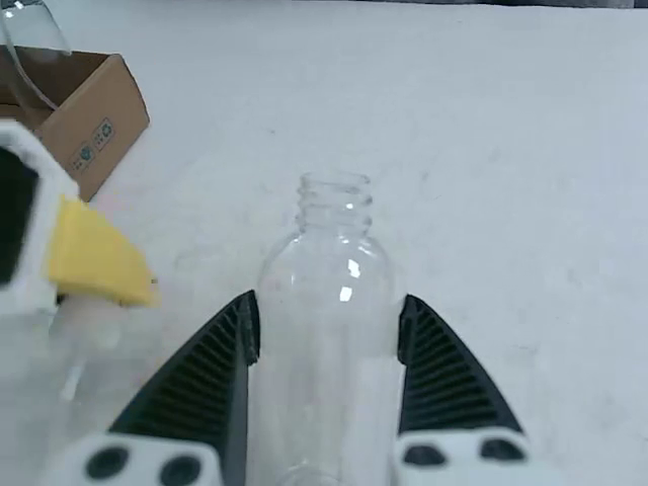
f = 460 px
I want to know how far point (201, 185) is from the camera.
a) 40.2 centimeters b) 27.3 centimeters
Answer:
b)
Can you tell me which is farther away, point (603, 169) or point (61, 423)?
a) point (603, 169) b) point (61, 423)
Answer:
a)
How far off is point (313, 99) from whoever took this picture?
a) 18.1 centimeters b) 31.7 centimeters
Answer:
b)
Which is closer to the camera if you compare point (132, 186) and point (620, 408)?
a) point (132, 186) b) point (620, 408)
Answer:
b)
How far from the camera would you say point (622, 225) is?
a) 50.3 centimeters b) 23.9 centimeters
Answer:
b)
